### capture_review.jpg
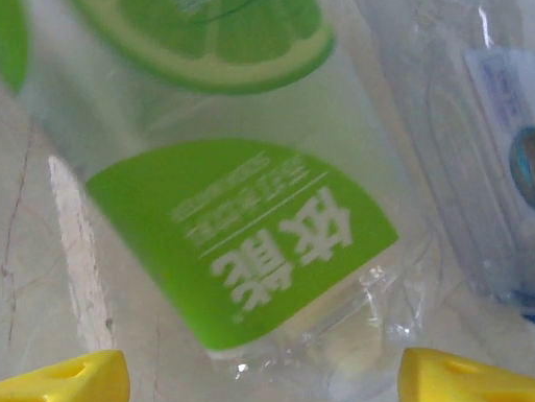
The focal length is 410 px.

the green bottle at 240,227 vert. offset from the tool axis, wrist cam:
up: 0.037 m
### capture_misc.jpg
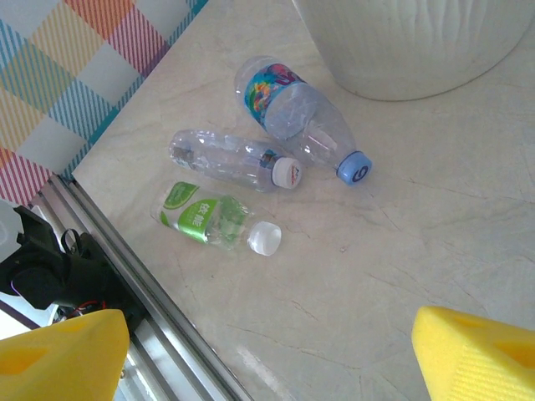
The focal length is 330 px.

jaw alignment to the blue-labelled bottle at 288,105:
right: 0.023 m; up: 0.013 m
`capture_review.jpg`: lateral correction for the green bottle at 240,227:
left: 0.004 m
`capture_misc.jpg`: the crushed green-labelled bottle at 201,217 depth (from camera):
0.343 m
